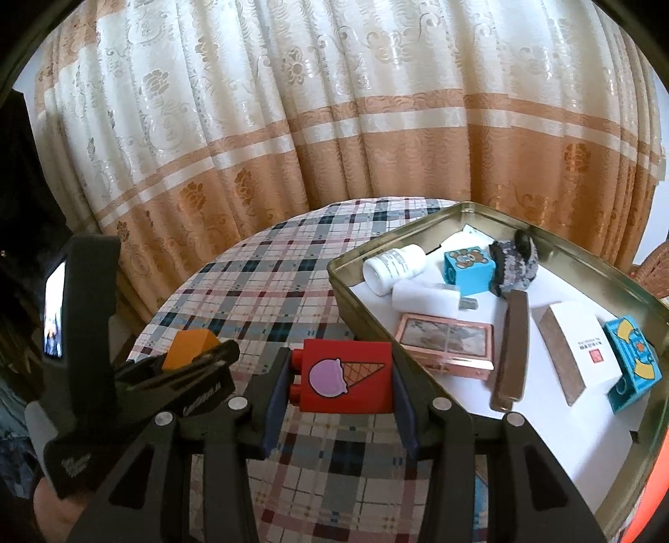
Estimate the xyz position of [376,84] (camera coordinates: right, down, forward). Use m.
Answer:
(0.065, -0.338, 0.324)

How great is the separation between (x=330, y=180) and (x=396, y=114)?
0.600ft

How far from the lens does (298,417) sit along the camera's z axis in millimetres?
170

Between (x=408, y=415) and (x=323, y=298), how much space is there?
198 mm

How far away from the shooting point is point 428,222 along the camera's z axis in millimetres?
258

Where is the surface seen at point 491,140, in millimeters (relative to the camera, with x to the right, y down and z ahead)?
(279, -266, 347)

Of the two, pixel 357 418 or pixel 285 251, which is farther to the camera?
pixel 285 251

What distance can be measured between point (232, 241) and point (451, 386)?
2.249 ft

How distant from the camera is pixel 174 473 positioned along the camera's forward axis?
0.152 ft

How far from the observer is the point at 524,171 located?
1.351 ft

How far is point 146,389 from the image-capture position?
0.097 m

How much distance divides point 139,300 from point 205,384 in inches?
43.53

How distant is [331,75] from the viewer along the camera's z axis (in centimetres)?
33.1

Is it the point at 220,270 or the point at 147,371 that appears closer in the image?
the point at 147,371

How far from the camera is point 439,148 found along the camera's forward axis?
1.194 feet

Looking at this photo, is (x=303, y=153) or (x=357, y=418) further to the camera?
(x=303, y=153)

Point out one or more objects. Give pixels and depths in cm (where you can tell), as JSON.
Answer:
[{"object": "patterned curtain", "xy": [335, 125], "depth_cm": 39.8}, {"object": "wicker chair", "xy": [652, 272]}, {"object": "red block", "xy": [347, 376], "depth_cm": 9.8}, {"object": "pink case", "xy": [445, 345], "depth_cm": 15.8}, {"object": "white box", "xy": [577, 338]}, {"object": "open metal tin", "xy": [343, 288], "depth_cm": 19.2}]

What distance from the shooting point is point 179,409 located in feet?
0.298
